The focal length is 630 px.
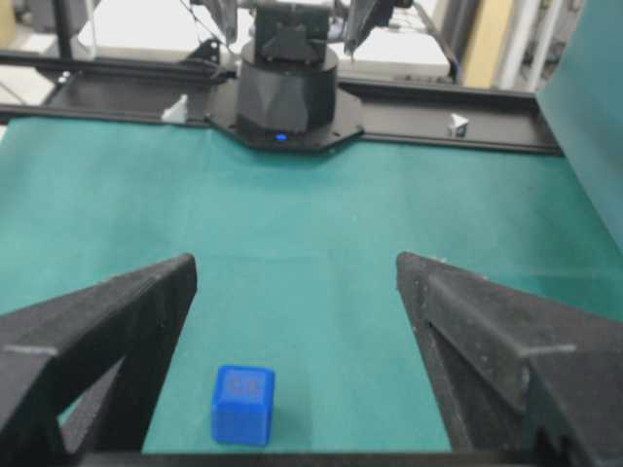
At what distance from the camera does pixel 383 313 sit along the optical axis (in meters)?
0.542

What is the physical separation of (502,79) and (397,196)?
1.041 m

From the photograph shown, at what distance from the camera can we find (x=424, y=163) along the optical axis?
0.739 m

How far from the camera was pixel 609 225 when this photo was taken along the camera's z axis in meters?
0.641

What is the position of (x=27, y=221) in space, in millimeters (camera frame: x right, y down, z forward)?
(-267, -20, 604)

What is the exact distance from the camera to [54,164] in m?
0.683

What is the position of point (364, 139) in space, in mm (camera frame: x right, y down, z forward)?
(70, -124, 764)

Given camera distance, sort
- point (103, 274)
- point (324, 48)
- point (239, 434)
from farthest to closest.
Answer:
1. point (324, 48)
2. point (103, 274)
3. point (239, 434)

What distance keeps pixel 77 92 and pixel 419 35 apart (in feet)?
2.043

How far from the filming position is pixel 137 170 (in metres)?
0.686

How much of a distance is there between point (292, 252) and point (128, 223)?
16.2 cm

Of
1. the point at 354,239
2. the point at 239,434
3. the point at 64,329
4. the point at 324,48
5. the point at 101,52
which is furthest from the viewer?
the point at 101,52

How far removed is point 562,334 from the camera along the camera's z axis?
0.309 feet

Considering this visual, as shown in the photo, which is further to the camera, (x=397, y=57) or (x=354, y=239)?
(x=397, y=57)

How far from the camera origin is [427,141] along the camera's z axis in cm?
76.7

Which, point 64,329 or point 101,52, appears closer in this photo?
point 64,329

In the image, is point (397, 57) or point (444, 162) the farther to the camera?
point (397, 57)

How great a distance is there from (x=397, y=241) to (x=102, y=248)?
11.03 inches

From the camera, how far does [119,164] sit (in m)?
0.692

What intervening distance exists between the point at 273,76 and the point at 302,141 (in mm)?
80

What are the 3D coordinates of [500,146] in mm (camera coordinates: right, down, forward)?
(237, -117, 771)

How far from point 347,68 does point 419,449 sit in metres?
0.744

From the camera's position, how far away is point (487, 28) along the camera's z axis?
1523 millimetres
